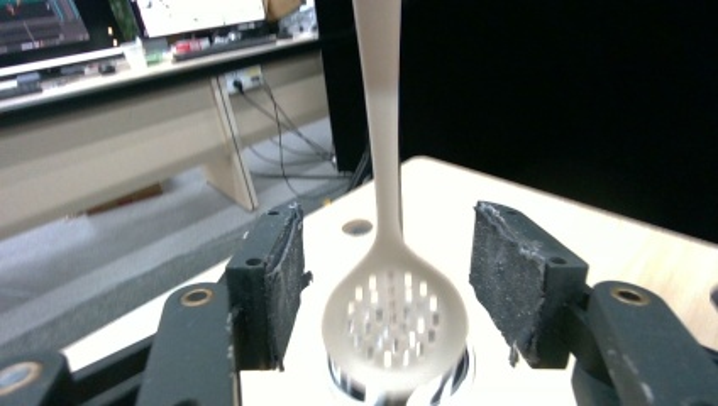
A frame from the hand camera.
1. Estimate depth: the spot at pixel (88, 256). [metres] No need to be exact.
1.69 metres
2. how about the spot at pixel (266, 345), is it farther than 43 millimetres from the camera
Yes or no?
yes
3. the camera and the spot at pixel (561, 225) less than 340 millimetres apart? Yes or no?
no
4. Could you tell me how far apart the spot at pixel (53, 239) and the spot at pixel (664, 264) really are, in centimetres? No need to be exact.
236 centimetres
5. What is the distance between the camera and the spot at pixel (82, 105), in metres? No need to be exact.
0.89 metres
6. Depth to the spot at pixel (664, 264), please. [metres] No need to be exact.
0.44 metres
